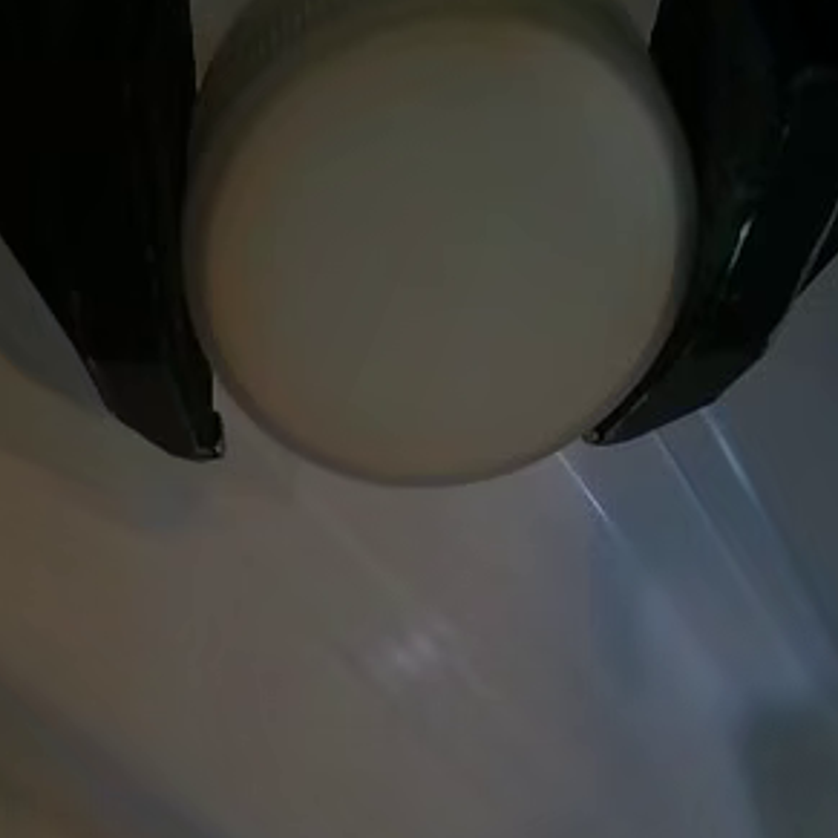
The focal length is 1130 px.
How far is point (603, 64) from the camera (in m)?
0.071
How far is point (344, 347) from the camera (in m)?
0.081
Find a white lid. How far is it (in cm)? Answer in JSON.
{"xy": [439, 237], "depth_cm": 7.6}
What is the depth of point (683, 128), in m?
0.079
